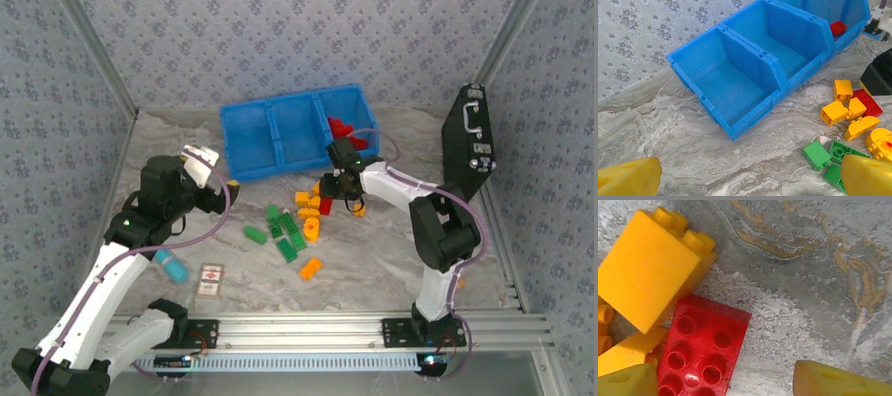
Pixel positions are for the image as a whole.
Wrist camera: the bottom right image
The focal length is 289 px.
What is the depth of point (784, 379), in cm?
13.6
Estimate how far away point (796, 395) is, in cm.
9.1
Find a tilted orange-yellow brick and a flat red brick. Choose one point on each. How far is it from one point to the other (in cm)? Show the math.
Tilted orange-yellow brick: at (652, 271), depth ≈ 11.0 cm
Flat red brick: at (699, 364), depth ≈ 12.0 cm
Gap in the image plane ≈ 4.3 cm
Depth gap = 12.0 − 11.0 = 1.0 cm
Straight-line distance = √(gap in the image plane² + depth gap²) = √(4.3² + 1.0²) = 4.4 cm
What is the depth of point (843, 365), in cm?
13.0
